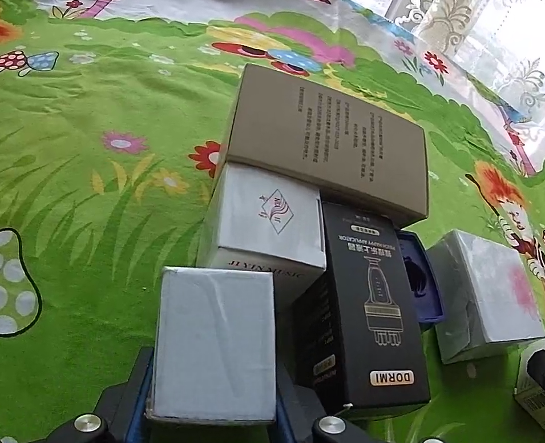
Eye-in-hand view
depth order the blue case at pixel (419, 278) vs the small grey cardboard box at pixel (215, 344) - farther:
blue case
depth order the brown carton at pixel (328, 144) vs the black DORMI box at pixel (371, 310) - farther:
brown carton
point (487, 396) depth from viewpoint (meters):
0.17
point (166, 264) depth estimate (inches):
6
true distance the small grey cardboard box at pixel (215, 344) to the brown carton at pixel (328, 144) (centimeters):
10
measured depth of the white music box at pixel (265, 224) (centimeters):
12
